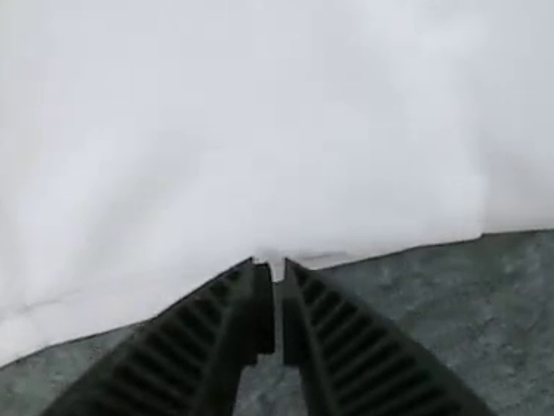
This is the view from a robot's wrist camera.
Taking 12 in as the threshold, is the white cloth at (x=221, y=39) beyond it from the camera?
No

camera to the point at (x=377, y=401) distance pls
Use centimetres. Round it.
9 cm

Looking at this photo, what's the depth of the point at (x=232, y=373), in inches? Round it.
4 in

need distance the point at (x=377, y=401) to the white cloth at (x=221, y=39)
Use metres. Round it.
0.07 m

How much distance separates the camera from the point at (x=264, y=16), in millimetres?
123 mm

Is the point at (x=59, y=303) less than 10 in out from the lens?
Yes

